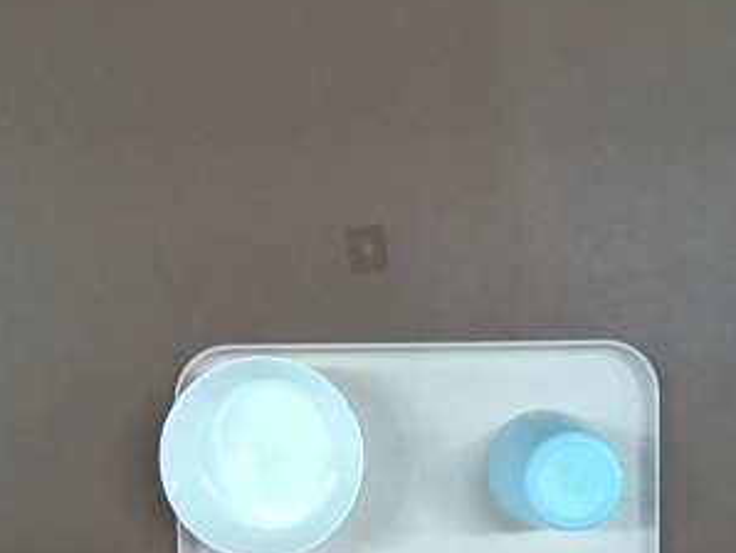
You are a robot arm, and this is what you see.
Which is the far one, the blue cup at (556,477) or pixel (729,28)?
In terms of distance to the camera, between the blue cup at (556,477) and pixel (729,28) the larger belongs to pixel (729,28).

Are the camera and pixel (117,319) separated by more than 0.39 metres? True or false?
true

